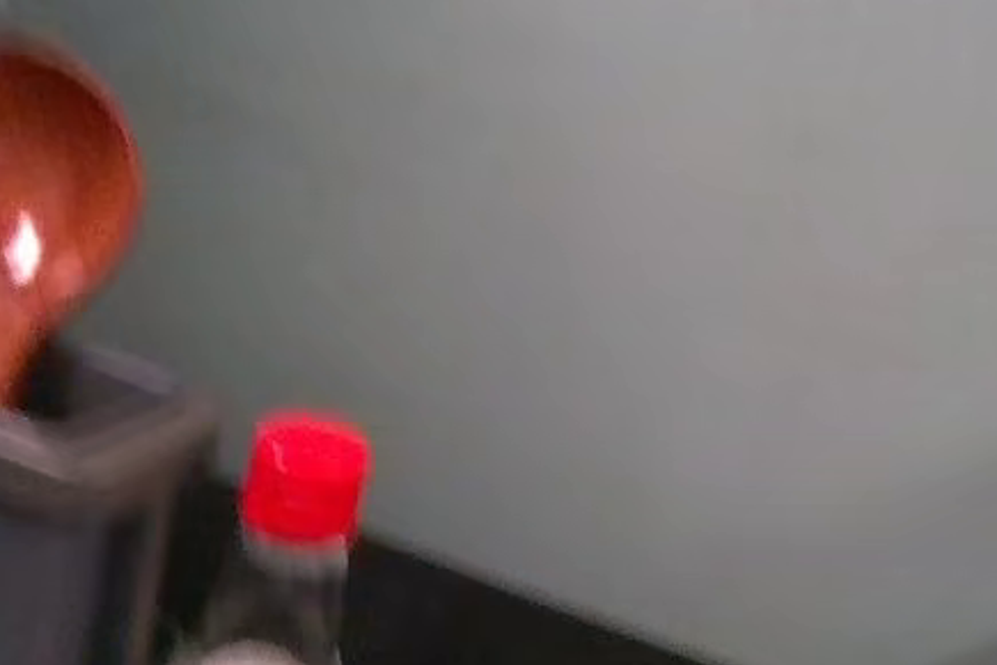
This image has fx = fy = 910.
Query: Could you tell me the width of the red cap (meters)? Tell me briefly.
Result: The breadth of the red cap is about 0.027 metres.
